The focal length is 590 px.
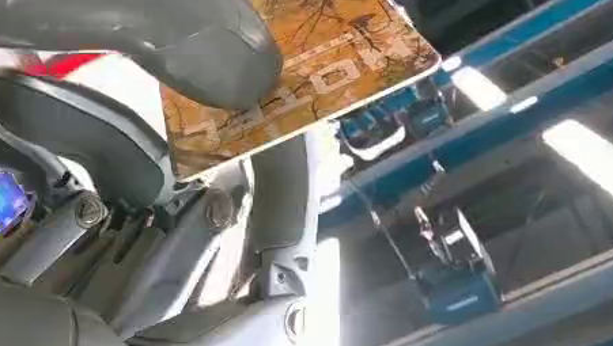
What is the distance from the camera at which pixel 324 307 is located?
306.4cm

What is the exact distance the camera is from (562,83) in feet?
11.898

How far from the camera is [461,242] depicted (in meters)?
2.111

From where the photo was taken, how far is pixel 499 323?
2249mm
